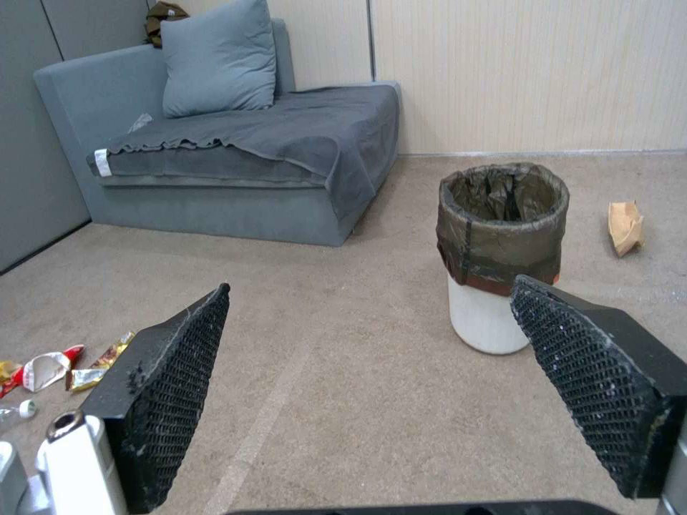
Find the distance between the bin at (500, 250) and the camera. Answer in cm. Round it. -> Approximately 66 cm.
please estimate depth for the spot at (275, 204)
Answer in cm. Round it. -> Approximately 125 cm.
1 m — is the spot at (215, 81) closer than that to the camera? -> No.
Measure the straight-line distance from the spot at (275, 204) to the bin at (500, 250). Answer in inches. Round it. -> Approximately 32 in.
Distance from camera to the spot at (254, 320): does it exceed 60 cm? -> Yes.
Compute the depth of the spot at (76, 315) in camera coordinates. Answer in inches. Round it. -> Approximately 43 in.
